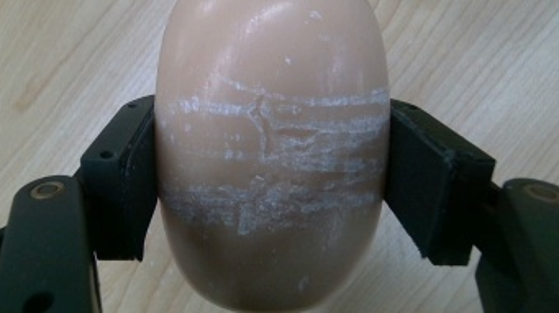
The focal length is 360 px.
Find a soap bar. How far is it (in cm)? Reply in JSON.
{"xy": [272, 100], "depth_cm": 7.6}
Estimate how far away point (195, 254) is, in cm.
8.8
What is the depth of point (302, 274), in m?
0.08
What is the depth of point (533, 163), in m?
0.16
